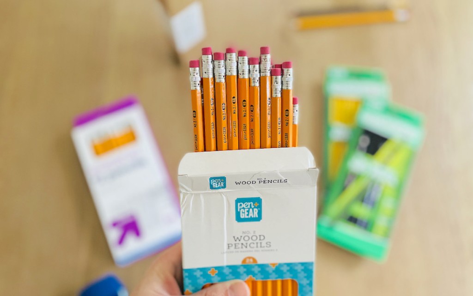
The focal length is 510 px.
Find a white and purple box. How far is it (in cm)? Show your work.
Position in the image: (128, 180)
Edges: (104, 106), (149, 254)
Size in pixels = sqrt((149 - 104)^2 + (254 - 106)^2) = 155 px
True size ≈ 17.6 cm
Distance from the camera = focal length * true size / size in pixels = 510 * 17.6 / 155 = 57.9 cm
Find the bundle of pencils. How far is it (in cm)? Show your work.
Position in the image: (242, 102)
Edges: (190, 78), (297, 125)
Size in pixels = sqrt((297 - 190)^2 + (125 - 78)^2) = 117 px
True size ≈ 8.9 cm
Distance from the camera = focal length * true size / size in pixels = 510 * 8.9 / 117 = 38.8 cm
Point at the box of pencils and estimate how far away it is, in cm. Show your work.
Position in the image: (246, 179)
Edges: (239, 51), (256, 294)
Size in pixels = sqrt((256 - 239)^2 + (294 - 51)^2) = 244 px
True size ≈ 18.8 cm
Distance from the camera = focal length * true size / size in pixels = 510 * 18.8 / 244 = 39.3 cm
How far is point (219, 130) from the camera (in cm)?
39.4
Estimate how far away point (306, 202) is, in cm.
39.5
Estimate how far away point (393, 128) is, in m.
0.577
